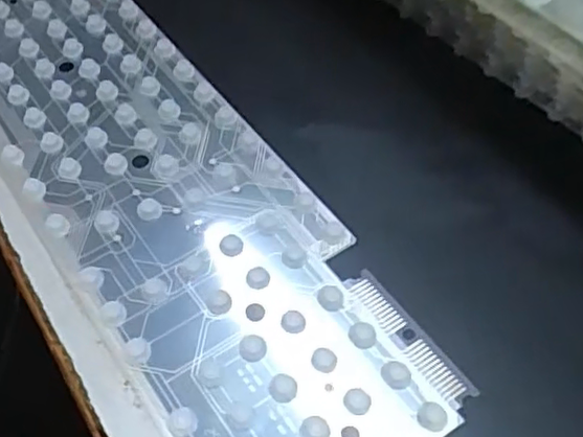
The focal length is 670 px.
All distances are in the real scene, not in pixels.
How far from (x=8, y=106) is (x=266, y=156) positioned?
13.1 cm

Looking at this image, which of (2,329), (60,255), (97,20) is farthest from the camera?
(2,329)

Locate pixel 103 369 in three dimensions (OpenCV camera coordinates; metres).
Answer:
(-0.072, 0.058, 0.246)

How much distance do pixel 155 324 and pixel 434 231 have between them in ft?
0.43

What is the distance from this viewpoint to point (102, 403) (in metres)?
0.24

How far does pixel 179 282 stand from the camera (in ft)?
0.89

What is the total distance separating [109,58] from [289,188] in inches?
4.86

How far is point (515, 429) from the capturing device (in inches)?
13.04

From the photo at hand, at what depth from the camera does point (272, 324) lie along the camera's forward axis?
10.40 inches

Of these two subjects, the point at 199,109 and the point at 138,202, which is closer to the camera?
the point at 138,202

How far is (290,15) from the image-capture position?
1.481ft

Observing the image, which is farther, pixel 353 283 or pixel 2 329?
pixel 2 329

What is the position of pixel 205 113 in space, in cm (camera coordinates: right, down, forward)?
(-4.3, -5.1, 32.5)

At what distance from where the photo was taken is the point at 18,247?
0.27 metres

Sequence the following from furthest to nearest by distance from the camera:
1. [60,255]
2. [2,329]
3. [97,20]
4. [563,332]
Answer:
[2,329] > [97,20] > [563,332] > [60,255]

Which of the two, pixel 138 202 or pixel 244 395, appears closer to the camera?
pixel 244 395

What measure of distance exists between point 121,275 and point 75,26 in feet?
0.52

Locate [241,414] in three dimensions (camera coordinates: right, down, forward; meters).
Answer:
(-0.019, 0.072, 0.243)

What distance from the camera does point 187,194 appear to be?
29.5cm

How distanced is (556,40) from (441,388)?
146 millimetres

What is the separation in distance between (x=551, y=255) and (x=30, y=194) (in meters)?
0.23

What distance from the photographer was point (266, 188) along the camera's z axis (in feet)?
0.99

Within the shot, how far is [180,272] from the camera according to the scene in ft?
0.89
